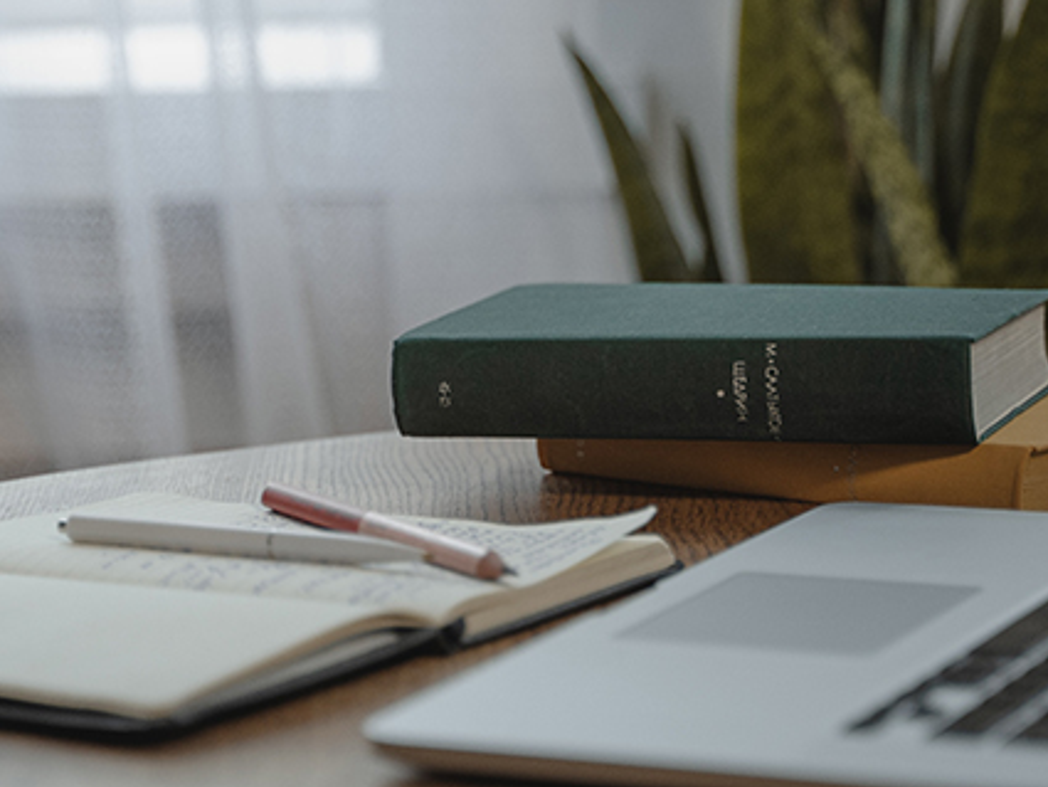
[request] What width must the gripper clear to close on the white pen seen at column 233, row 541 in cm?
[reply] 0.9 cm
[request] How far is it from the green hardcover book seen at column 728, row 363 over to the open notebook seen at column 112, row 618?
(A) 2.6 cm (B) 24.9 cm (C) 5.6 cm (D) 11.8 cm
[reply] B
